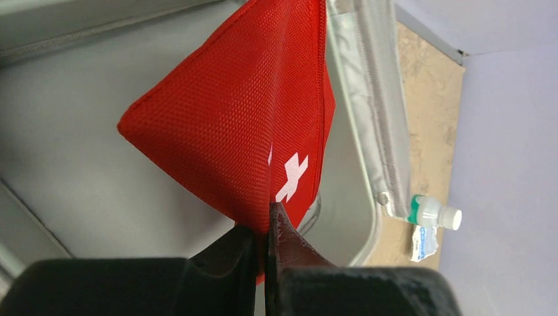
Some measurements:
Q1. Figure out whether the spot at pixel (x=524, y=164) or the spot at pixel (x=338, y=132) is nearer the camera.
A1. spot at pixel (x=338, y=132)

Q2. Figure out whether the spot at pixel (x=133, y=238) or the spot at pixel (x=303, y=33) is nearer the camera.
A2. spot at pixel (x=303, y=33)

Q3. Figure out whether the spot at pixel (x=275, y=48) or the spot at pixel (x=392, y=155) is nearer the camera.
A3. spot at pixel (x=275, y=48)

